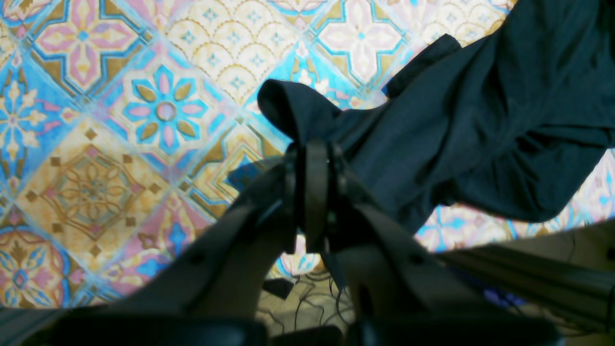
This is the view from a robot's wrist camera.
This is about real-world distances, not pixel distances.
Input: how far apart the spot at (462, 147) and the spot at (534, 49)
Tell me briefly.
Output: Just about 15.0 centimeters.
Input: How far apart are the spot at (587, 283) and the spot at (501, 228) in real space, point to point? Answer in a sentence.
Output: I get 19.6 centimeters.
Input: Ranking the spot at (587, 283) and the spot at (58, 274) by distance from the camera, which comes out farther? Answer in a sentence.
Output: The spot at (587, 283), it's more distant.
Input: What's the straight distance from the spot at (469, 158) over to the spot at (581, 41)? Tell me briefly.
Output: Best guess: 19.1 centimeters.
Input: I want the one farther from the camera, the spot at (469, 158) or the spot at (501, 228). Answer in a sentence.
Output: The farther one is the spot at (501, 228).
Input: Range to the spot at (581, 41)? Answer in a sentence.
Output: Its depth is about 26.6 centimeters.
